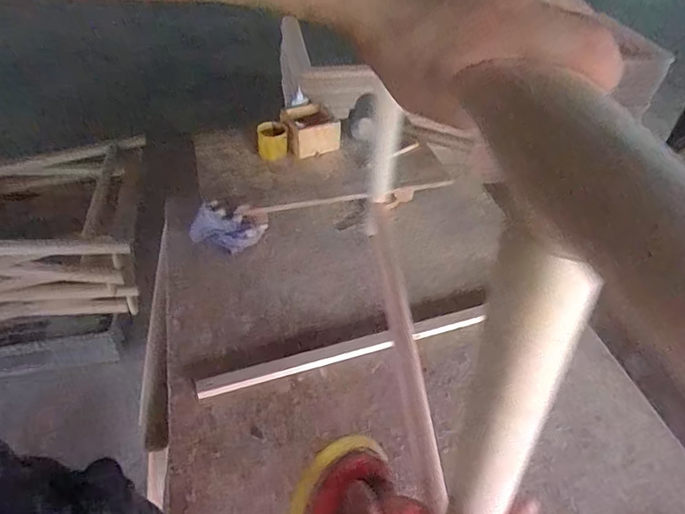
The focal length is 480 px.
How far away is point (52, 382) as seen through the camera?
147.6 centimetres

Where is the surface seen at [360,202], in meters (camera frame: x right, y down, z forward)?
(0.043, -0.128, 1.117)

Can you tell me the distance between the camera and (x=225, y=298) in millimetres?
946

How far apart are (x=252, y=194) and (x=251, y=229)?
119mm

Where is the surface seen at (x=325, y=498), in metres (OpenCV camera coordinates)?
(-0.013, 0.195, 0.398)

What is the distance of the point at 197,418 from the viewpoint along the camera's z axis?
77.5 centimetres

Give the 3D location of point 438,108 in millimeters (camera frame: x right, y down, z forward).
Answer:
(54, -83, 268)

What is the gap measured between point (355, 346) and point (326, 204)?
1.229 ft

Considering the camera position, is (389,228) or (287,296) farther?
(389,228)

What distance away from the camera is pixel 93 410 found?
1.530 meters

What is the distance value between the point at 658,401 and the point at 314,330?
1166 millimetres

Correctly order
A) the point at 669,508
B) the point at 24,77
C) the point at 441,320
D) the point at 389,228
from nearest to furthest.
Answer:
the point at 669,508, the point at 441,320, the point at 389,228, the point at 24,77

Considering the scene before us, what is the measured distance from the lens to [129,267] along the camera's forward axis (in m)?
1.402

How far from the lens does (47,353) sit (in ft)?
4.757

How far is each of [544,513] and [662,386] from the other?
101.1 cm

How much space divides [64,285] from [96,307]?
0.111m

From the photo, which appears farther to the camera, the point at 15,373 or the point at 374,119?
the point at 15,373

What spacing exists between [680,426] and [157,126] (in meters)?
1.871

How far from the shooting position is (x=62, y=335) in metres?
1.450

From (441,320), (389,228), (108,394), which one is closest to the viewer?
(441,320)

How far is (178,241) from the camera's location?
1.025 meters

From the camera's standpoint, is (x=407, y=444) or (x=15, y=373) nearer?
(x=407, y=444)

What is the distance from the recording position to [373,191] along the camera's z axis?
112.4 cm
